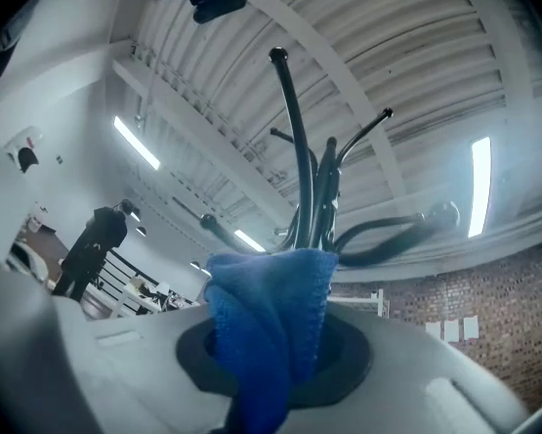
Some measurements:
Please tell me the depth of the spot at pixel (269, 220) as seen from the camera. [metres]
2.991 m.

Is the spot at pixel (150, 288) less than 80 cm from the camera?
No.

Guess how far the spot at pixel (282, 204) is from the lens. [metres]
2.308 m.

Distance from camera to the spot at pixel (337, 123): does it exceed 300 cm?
No.

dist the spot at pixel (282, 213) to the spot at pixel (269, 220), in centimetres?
77.3 cm.

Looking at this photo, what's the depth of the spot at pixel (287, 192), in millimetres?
2273 mm.

